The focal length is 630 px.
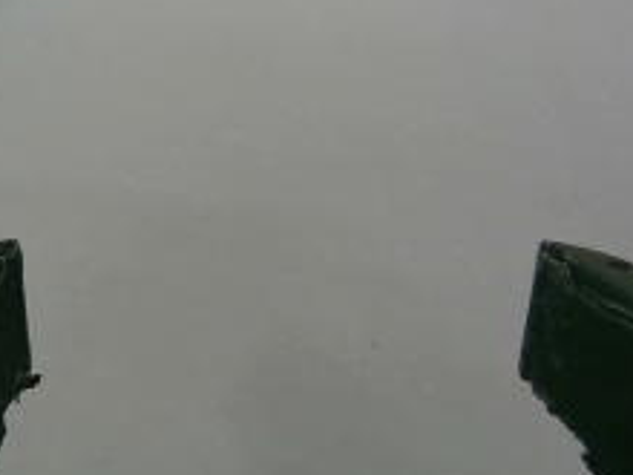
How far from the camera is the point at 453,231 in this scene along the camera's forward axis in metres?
0.198

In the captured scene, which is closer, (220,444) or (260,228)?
(220,444)

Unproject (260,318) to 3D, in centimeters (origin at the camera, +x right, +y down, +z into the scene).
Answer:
(-1.6, 2.2, 17.2)

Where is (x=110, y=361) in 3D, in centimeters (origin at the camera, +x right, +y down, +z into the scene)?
(-5.4, 3.3, 15.9)

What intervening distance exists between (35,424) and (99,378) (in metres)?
0.019

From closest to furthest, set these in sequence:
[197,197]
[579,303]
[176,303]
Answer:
[579,303], [176,303], [197,197]

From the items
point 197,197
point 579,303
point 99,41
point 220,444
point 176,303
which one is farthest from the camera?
point 99,41

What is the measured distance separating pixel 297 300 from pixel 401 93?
3.97 inches

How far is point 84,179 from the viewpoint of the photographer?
7.78 inches

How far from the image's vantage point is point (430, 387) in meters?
0.164

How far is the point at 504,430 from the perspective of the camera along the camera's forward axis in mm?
159

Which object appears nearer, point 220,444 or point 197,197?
point 220,444

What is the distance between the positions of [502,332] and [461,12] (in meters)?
0.156

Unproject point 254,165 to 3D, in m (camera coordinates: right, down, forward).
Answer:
(-0.021, -0.024, 0.209)

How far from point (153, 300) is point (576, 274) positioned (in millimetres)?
115

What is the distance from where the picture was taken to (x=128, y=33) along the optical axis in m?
0.251

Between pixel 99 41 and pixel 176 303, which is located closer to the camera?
pixel 176 303

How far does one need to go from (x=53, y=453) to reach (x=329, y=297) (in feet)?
0.272

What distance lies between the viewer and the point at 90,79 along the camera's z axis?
23.1cm

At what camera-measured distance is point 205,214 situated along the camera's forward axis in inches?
7.60

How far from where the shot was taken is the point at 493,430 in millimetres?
159

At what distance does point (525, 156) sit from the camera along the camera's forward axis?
0.222 meters

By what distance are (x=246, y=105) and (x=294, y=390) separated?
11.2cm
